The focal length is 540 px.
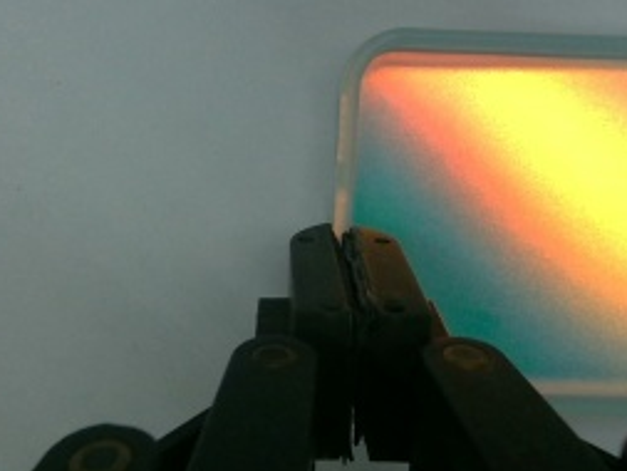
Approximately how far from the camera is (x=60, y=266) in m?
0.111

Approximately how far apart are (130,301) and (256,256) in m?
0.028

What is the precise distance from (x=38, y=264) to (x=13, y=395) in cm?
2.9

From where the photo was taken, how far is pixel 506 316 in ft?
0.372

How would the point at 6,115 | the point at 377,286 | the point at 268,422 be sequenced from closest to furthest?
the point at 268,422
the point at 377,286
the point at 6,115

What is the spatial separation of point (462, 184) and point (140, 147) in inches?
2.64

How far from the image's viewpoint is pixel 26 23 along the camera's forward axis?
0.358ft

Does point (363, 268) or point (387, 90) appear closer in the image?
point (363, 268)

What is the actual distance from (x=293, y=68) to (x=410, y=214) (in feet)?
0.126

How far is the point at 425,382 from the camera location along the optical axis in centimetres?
6.7

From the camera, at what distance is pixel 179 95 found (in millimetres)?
110

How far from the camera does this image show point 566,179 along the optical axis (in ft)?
0.369

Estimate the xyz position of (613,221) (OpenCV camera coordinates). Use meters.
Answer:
(0.062, -0.003, 0.113)

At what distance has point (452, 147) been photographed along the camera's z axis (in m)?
0.112

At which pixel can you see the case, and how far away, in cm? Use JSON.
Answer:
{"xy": [591, 216], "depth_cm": 11.3}

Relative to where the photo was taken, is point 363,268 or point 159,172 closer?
point 363,268

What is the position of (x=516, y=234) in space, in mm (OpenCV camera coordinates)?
(42, 0, 113)

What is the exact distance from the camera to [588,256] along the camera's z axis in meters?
0.113
